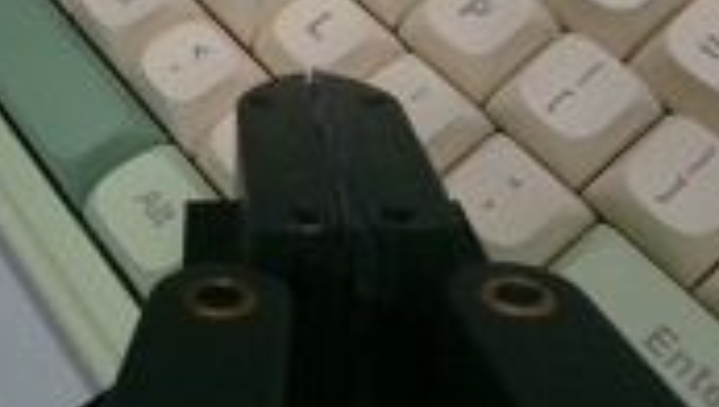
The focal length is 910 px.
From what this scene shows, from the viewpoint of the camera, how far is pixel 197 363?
62 millimetres

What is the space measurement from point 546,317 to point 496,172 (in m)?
0.062

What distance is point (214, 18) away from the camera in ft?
0.484

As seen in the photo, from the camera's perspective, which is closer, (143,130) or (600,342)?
(600,342)

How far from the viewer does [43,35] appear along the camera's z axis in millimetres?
144

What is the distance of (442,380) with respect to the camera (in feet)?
0.237

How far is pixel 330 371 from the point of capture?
2.98 inches

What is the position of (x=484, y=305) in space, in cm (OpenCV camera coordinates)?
(0.9, 0.7, 6.8)

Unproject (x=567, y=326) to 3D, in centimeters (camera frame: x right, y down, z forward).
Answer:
(1.4, 0.8, 6.7)

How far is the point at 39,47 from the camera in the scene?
14.3 centimetres

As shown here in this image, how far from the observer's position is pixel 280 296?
0.069m

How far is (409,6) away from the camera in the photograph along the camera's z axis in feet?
0.466

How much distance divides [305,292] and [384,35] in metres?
0.073

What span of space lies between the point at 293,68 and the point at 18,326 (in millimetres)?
65

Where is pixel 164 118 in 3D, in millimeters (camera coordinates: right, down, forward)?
(-30, -13, 138)

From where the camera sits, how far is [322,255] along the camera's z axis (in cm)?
7.3

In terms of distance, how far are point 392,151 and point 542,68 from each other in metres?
0.058

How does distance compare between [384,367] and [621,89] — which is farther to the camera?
[621,89]

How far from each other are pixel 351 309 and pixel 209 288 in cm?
1.2

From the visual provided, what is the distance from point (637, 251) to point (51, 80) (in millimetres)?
90

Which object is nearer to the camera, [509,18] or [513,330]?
[513,330]
